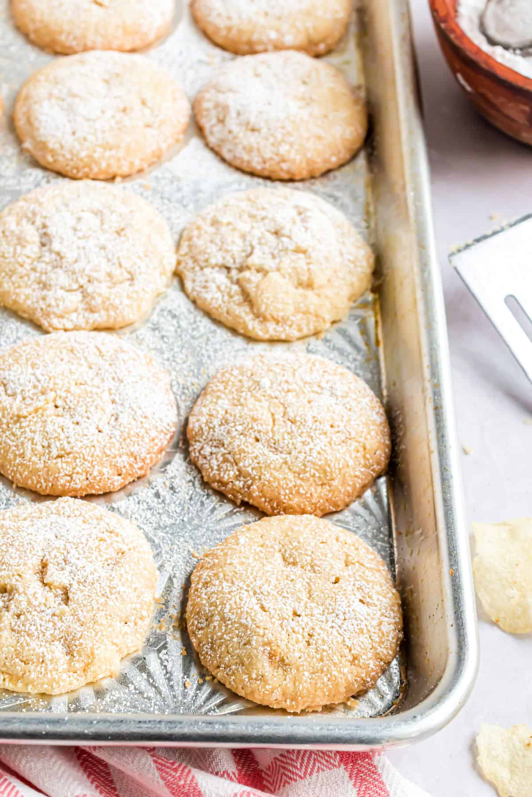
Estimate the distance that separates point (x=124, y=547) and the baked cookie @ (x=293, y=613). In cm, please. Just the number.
6.1
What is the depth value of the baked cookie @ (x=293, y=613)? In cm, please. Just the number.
38.2
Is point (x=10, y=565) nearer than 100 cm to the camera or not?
yep
